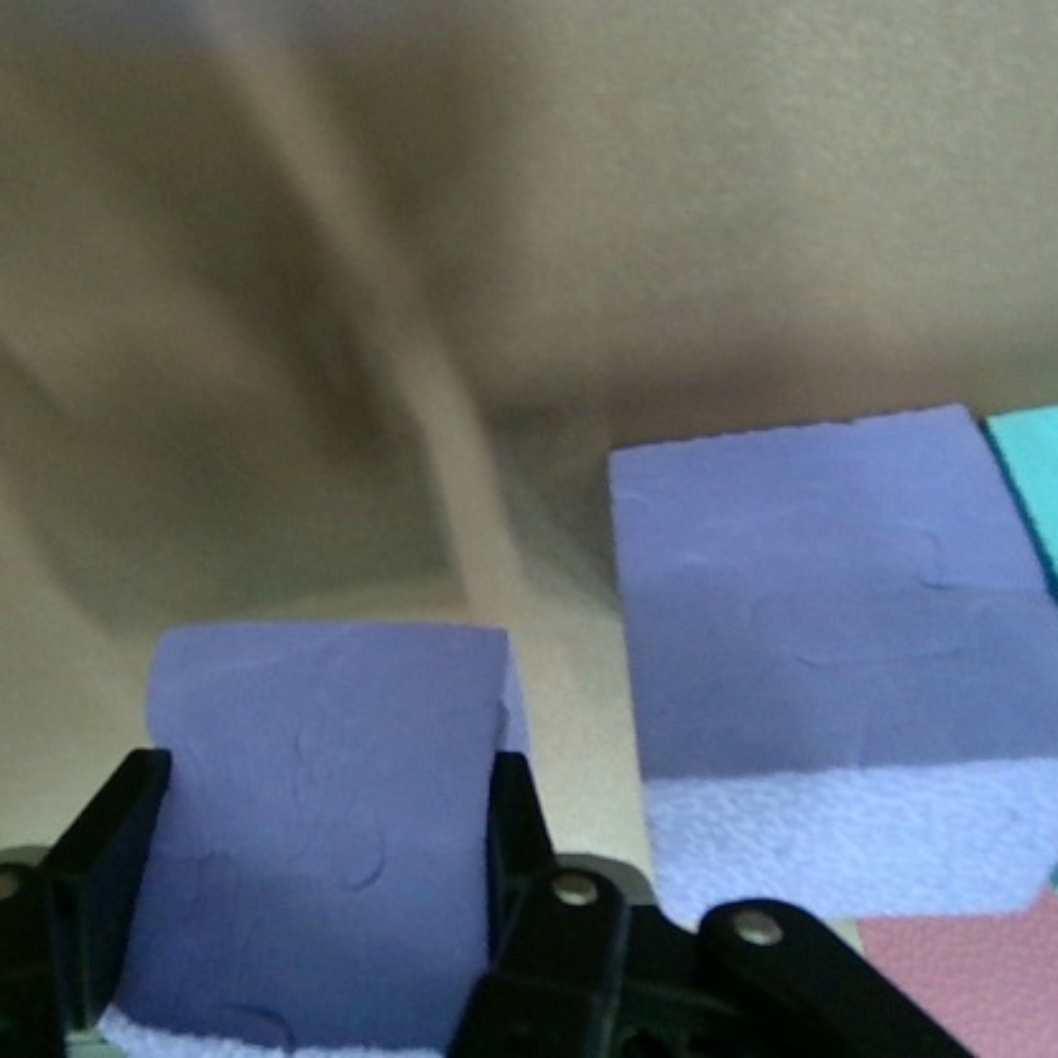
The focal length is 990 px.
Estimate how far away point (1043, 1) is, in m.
0.11
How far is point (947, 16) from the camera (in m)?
0.12
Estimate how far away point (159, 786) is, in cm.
14.9
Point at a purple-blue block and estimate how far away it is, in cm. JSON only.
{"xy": [878, 738], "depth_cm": 13.0}
